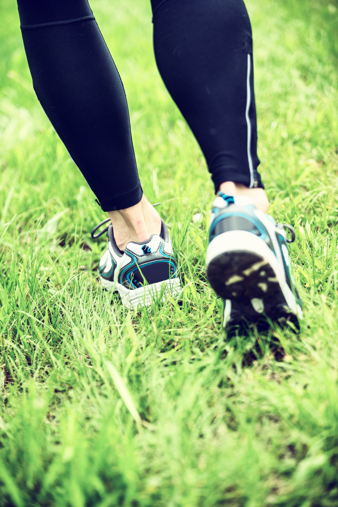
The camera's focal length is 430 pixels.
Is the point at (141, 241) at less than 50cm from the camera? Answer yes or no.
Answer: No
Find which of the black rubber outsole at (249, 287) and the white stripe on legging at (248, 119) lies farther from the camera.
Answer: It's the white stripe on legging.
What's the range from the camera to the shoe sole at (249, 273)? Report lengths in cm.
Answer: Roughly 49.9cm from the viewpoint.
